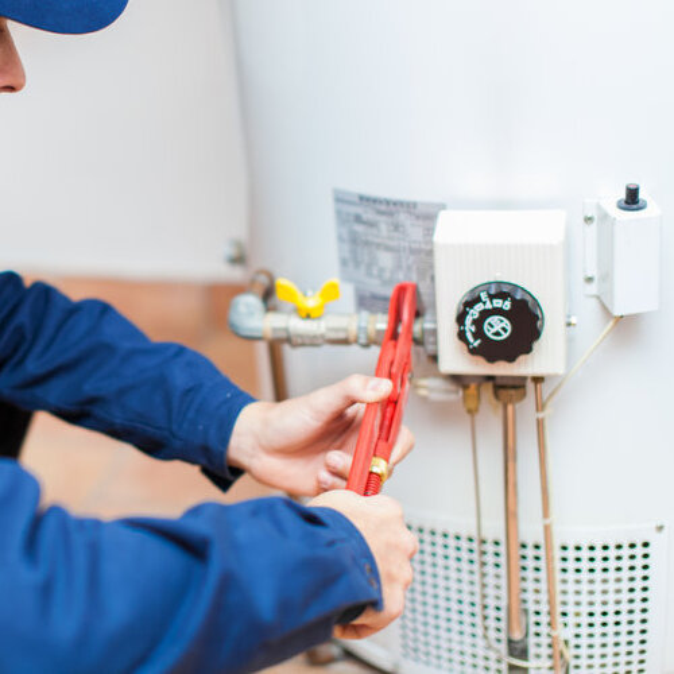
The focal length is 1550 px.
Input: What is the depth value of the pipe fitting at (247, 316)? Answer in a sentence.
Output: Seen from the camera, the pipe fitting at (247, 316) lies at a depth of 141 centimetres.
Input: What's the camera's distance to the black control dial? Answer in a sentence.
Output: The camera sees the black control dial at a depth of 123 centimetres.
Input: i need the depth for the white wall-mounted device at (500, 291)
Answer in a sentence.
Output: Measured from the camera, the white wall-mounted device at (500, 291) is 122 centimetres away.
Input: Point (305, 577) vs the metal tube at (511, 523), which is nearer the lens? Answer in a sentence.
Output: Point (305, 577) and the metal tube at (511, 523) differ in depth, and the closer of them is point (305, 577).
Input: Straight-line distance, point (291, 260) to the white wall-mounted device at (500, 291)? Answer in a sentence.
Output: A straight line from point (291, 260) to the white wall-mounted device at (500, 291) would be 29 centimetres long.
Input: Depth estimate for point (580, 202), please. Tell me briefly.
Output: The camera is separated from point (580, 202) by 126 centimetres.
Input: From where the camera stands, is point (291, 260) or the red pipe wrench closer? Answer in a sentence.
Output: Between point (291, 260) and the red pipe wrench, the one more in the foreground is the red pipe wrench.
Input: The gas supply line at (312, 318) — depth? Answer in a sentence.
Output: The gas supply line at (312, 318) sits 137 centimetres from the camera.
